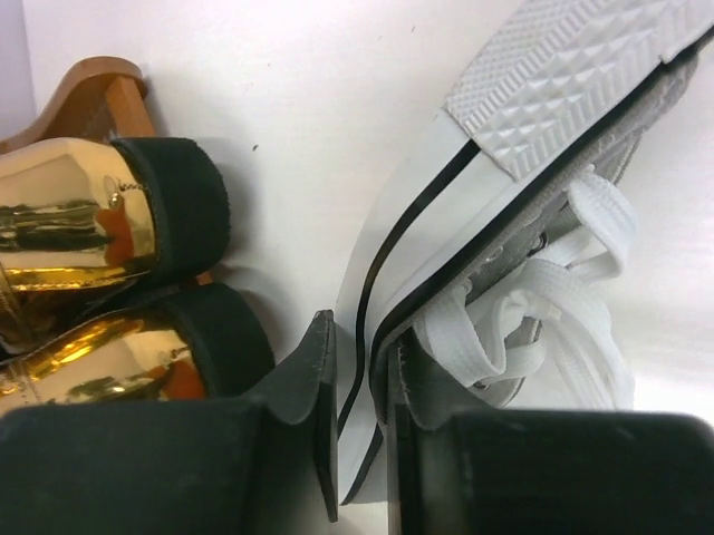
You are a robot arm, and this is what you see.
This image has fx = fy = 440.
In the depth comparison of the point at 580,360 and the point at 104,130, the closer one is the point at 580,360.
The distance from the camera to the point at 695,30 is 6.9 centimeters.
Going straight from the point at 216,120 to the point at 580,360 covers 21.4 centimeters.
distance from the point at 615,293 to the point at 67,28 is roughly 37.7 centimeters
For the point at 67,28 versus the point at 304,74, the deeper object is the point at 67,28.
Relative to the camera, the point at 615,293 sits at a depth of 15.3 centimeters.
